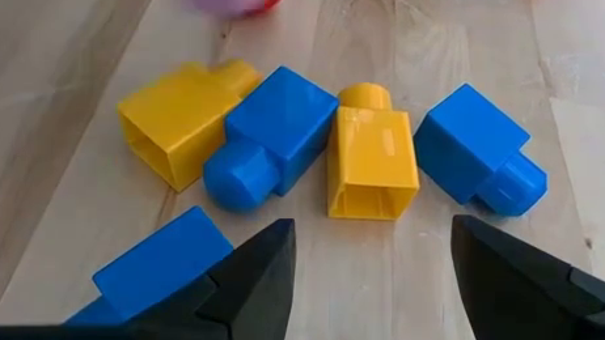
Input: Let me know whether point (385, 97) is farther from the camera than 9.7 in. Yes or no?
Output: no
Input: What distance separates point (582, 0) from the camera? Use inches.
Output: 11.7 in
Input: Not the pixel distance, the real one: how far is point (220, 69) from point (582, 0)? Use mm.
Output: 279 mm
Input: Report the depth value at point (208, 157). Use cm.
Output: 17.9 cm
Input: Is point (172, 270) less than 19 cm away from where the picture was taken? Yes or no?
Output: yes
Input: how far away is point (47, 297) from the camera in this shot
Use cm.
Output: 15.4 cm
